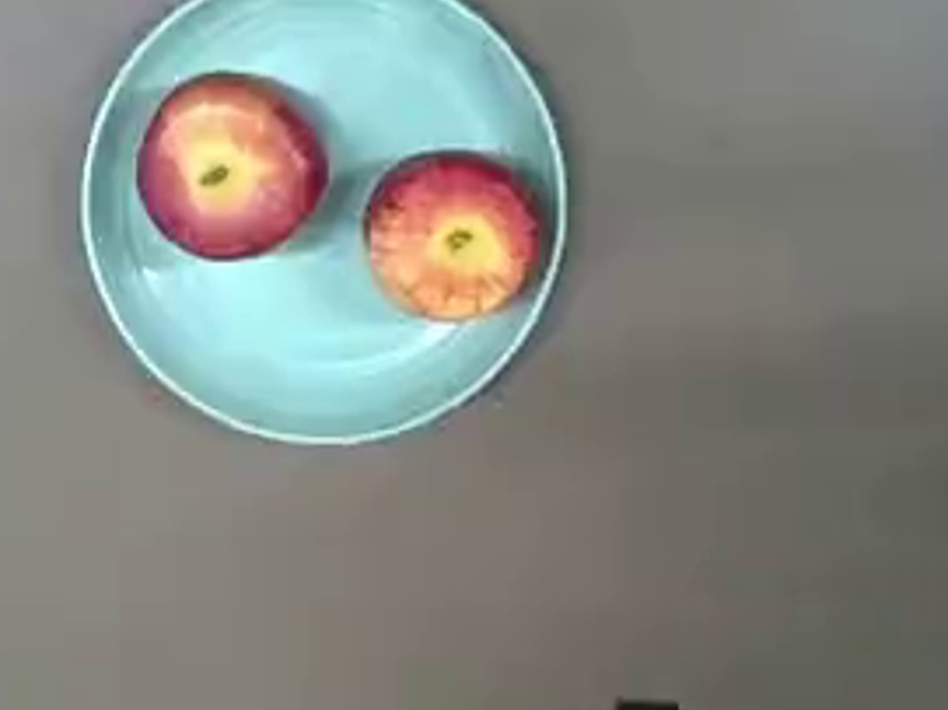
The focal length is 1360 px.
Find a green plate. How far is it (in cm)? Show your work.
Location: (327, 389)
Edge pixels: (82, 202), (568, 202)
Apparent size = 568 - 82 = 486 px
Real size: about 20.2 cm
Distance from the camera = focal length * real size / apparent size = 1360 * 20.2 / 486 = 56.5 cm
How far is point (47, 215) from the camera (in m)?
0.593
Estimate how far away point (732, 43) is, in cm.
56.8
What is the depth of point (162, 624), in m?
0.614
